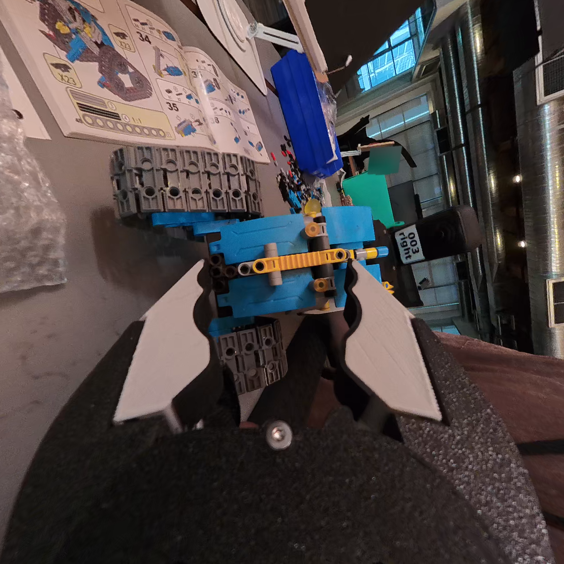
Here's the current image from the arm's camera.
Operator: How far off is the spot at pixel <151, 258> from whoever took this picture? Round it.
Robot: 0.20 metres
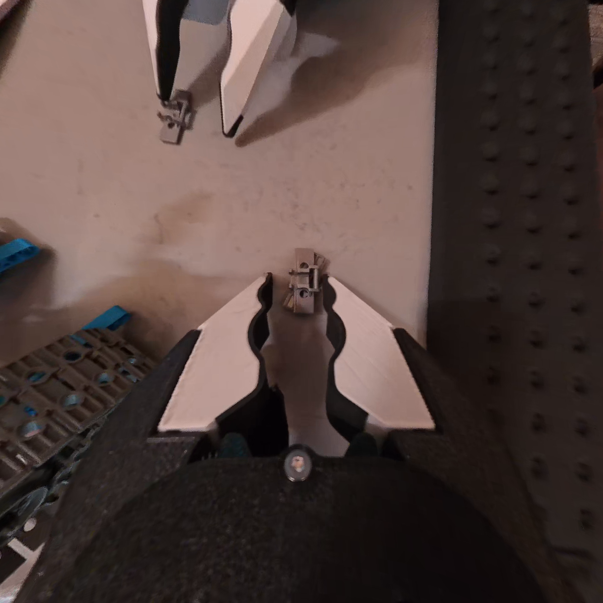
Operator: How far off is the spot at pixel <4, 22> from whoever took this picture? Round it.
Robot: 0.17 metres
